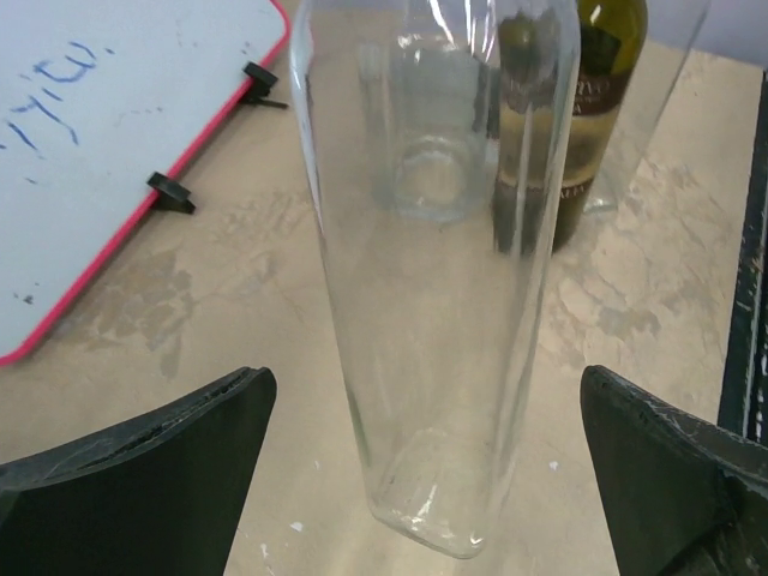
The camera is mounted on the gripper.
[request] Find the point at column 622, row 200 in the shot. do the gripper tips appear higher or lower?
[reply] In the shot, the gripper tips appear lower than the point at column 622, row 200.
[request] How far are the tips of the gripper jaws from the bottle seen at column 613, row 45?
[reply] I estimate 22.5 cm.
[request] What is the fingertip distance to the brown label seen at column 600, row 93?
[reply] roughly 22.4 cm
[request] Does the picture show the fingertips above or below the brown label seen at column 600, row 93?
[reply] In the picture, the fingertips are below the brown label seen at column 600, row 93.
